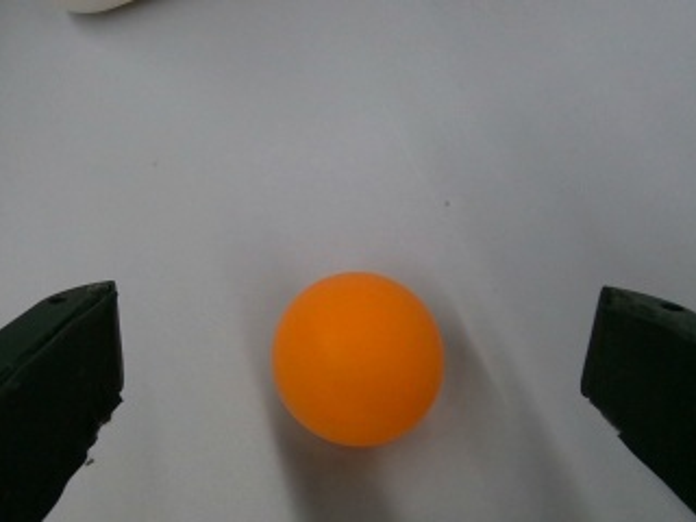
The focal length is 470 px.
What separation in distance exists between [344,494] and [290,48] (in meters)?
0.157

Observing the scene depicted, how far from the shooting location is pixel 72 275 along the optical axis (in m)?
0.155

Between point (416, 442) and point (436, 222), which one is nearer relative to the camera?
point (416, 442)

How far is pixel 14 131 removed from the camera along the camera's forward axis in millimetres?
185

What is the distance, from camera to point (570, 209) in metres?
0.144

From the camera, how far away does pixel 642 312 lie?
74 millimetres

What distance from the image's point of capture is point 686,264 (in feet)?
0.440

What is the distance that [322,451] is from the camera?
125 mm

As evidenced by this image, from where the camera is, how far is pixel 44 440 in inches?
2.26

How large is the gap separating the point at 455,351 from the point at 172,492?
0.086 meters

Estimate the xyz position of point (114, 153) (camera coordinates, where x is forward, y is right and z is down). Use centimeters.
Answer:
(17.3, -9.0, -4.1)

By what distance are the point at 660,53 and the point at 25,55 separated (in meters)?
0.253

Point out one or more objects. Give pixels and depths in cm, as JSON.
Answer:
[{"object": "orange ball", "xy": [357, 357], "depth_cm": 9.7}]

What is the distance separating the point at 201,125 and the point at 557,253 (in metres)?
0.129

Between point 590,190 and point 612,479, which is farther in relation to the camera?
point 590,190

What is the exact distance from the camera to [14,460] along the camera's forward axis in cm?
5.2

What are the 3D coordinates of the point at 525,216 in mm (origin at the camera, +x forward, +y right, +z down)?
(144, 52, -13)

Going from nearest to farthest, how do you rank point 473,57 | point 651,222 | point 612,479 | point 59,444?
1. point 59,444
2. point 612,479
3. point 651,222
4. point 473,57
